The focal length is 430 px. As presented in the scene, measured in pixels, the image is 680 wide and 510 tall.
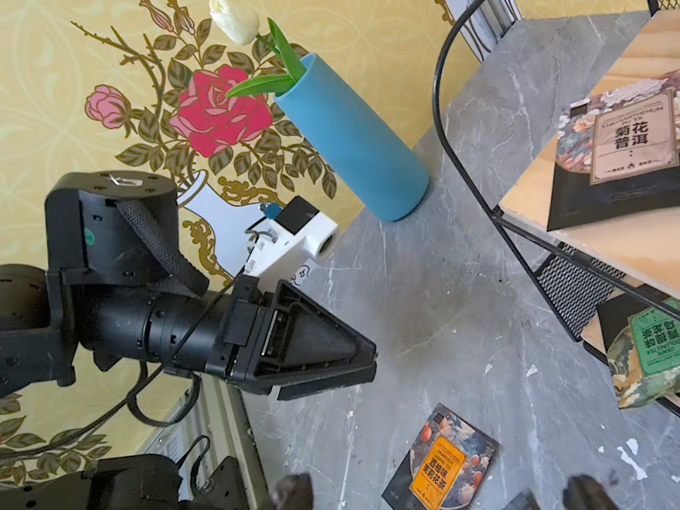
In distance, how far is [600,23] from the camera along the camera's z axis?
532mm

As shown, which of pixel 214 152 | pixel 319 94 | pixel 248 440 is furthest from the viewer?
pixel 214 152

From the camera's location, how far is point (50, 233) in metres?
0.279

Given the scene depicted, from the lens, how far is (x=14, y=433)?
72.0cm

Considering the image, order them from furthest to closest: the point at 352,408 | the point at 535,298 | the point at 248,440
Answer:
1. the point at 248,440
2. the point at 352,408
3. the point at 535,298

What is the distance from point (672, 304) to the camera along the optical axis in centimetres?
15.1

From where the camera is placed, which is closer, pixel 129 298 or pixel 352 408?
pixel 129 298

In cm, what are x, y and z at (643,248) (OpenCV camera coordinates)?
(12.6, -0.3, 15.7)

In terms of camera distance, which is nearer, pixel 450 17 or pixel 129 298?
pixel 129 298

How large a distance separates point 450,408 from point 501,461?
0.225ft

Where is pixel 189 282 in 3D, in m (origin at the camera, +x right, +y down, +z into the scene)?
(-0.090, 0.016, 0.294)

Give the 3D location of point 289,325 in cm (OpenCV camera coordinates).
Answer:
(-2.8, 4.1, 28.3)

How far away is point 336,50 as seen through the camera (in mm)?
681

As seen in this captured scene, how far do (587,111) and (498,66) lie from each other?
1.695ft

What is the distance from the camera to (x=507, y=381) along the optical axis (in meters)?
0.353

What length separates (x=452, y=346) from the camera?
1.374 feet

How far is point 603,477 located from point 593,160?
0.673 ft

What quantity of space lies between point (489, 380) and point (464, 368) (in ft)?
0.103

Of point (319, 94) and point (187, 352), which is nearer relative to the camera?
point (187, 352)

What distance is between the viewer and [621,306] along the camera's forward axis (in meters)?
0.292

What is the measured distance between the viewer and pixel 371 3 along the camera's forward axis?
0.673 meters

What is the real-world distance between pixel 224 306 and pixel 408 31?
1.915 feet

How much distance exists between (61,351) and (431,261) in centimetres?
35.7
